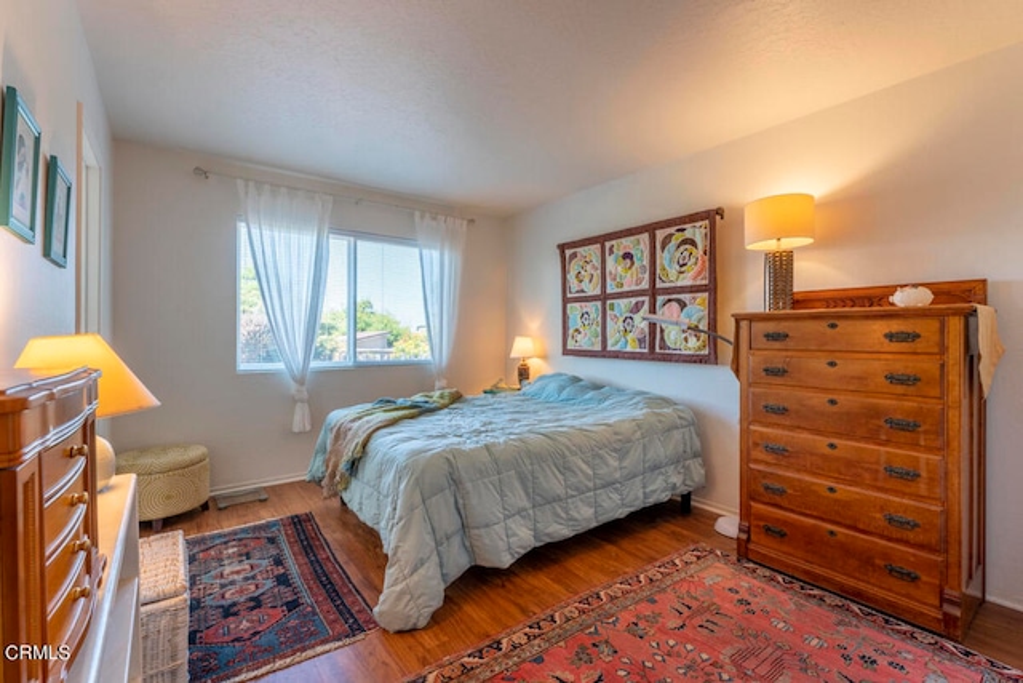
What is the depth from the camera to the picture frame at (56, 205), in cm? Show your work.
Edge pixels: (60, 160), (54, 265)
Physical span across the line of sight ~ 35.6 cm
Apparent span = sqrt((60 - 54)**2 + (265 - 160)**2) = 105 px
Focal length ~ 460 px
Distance = focal length * physical span / apparent span = 460 * 35.6 / 105 = 156.0 cm
